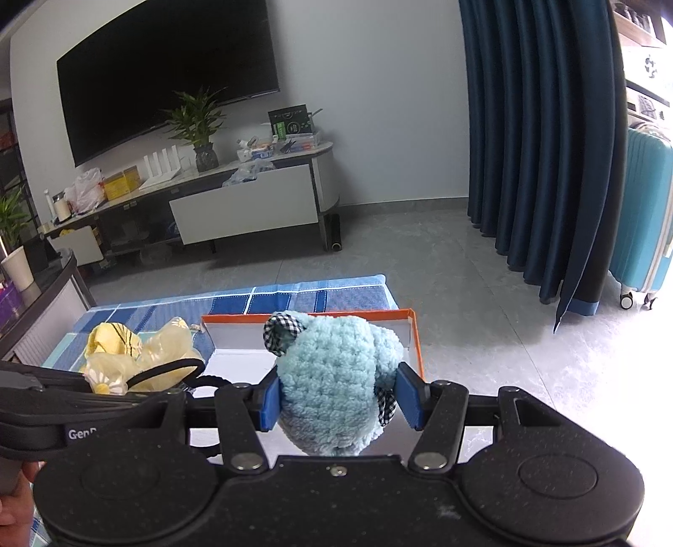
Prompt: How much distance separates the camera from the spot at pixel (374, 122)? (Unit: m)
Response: 1.359 m.

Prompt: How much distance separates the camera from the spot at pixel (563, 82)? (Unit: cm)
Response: 51.4 cm.

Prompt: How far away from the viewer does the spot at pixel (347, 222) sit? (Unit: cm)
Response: 160.7 cm.

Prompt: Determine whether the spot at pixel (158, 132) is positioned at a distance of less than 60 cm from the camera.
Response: No.

